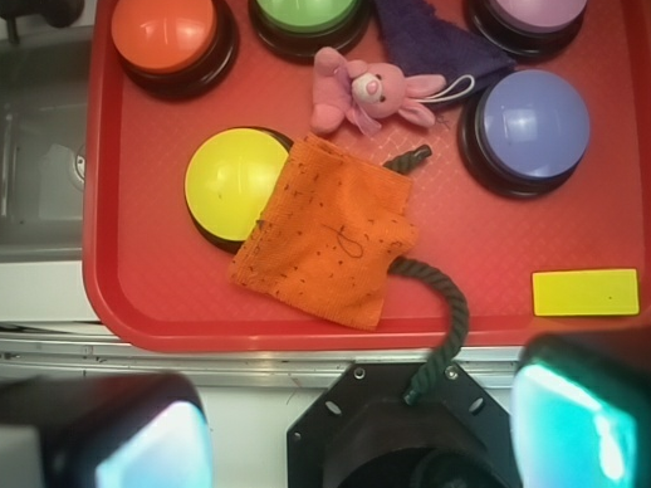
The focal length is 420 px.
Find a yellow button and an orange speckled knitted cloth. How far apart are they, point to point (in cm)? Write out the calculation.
Yellow button: pixel (235, 175), depth ≈ 25.1 cm
Orange speckled knitted cloth: pixel (326, 232), depth ≈ 25.6 cm
Offset across the image ≈ 6.5 cm
Depth offset = 25.6 - 25.1 = 0.5 cm
Distance = √(offset across the image² + depth offset²) = √(6.5² + 0.5²) = 6.5 cm
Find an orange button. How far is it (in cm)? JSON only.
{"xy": [164, 22], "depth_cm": 25.7}
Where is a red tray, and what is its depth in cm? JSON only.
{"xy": [138, 283], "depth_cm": 28.1}
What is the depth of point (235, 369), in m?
0.280
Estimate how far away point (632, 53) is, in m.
0.302
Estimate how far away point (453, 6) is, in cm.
29.7
